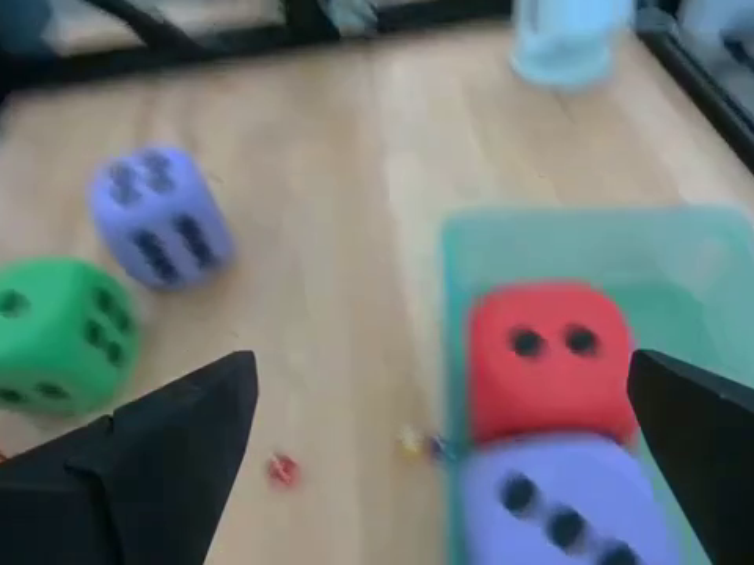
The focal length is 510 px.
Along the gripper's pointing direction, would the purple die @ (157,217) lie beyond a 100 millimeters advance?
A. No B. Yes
B.
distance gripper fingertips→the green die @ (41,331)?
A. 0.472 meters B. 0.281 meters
B.
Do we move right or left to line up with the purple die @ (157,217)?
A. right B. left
B.
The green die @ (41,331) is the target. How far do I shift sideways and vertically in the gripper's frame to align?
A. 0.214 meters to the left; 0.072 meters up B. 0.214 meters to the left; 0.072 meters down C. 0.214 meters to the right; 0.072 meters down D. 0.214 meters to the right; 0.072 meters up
B.
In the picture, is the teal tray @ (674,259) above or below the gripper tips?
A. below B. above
B.
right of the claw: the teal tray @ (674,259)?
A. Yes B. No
A.
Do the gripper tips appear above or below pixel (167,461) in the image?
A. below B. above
B.
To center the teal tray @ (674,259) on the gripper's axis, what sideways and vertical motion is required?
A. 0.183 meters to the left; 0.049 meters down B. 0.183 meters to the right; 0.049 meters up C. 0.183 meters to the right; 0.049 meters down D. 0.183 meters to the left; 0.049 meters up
C.
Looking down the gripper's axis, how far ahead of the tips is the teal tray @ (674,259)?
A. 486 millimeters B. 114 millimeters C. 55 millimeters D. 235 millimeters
D.
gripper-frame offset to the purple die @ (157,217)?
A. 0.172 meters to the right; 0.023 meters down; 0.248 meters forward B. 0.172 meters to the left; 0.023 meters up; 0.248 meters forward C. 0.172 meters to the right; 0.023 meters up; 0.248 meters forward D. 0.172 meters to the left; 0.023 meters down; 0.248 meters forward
D.
